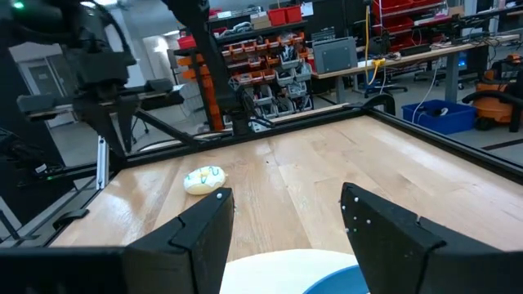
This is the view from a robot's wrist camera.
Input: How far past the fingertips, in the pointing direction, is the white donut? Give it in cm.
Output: 35.1 centimeters
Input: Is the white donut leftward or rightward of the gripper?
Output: Left
